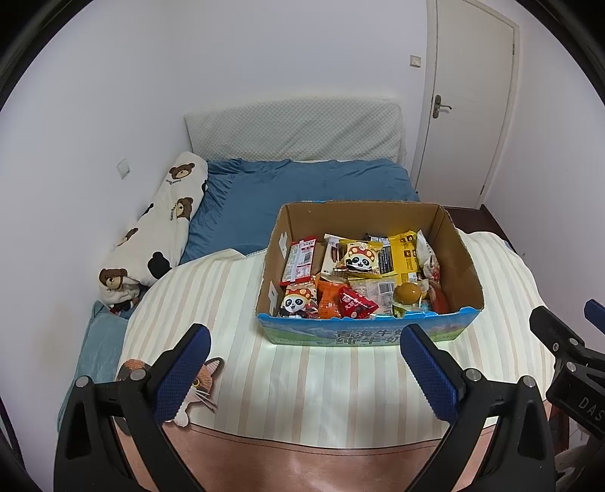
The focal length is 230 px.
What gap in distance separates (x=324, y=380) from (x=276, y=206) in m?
0.981

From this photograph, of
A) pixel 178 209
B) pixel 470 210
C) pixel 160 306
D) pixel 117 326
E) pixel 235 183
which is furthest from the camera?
pixel 470 210

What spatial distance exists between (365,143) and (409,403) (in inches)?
61.91

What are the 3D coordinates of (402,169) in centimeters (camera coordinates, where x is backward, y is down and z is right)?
(-140.2, -60.3, 68.9)

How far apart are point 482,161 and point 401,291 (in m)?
2.065

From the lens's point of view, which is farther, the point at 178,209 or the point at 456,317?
the point at 178,209

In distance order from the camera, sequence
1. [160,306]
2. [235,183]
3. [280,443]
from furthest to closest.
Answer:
[235,183], [160,306], [280,443]

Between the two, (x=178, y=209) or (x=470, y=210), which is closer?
(x=178, y=209)

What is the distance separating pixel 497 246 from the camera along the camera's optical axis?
1.406 ft

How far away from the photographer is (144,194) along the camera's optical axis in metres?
1.030

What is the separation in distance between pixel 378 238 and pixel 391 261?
0.074 m

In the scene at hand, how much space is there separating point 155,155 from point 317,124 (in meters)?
1.065

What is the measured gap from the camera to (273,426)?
0.276 meters

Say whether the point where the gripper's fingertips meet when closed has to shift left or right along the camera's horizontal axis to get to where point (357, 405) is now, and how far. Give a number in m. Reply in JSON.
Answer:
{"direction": "right", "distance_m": 0.083}

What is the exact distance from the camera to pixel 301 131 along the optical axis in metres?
1.410

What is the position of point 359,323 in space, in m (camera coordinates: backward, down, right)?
(-0.280, 0.085, 0.073)

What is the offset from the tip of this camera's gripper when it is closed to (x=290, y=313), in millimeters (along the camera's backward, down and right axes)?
(-229, 55, -18)

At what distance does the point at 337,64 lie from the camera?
3.605 ft

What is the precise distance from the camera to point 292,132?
1.419 m

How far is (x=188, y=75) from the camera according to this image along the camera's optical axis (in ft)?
3.546

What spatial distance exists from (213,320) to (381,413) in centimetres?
32.7

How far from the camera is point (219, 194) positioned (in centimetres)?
128.4

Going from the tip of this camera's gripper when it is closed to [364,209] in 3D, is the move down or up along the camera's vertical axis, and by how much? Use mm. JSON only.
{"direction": "up", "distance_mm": 129}

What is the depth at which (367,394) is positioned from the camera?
297 mm

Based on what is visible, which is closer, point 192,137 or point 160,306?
point 160,306

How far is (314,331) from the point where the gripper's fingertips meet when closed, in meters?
0.191

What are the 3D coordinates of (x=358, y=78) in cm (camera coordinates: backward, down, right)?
(-115.7, -118.2, 37.3)
